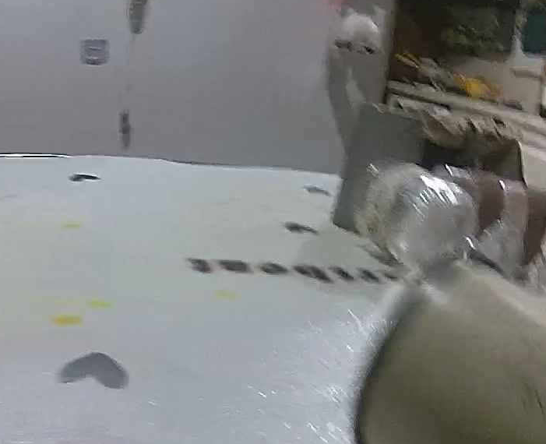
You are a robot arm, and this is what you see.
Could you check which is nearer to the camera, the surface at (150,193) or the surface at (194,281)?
The surface at (194,281).

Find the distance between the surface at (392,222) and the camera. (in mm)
~429 mm.

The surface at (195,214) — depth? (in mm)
~484 mm.

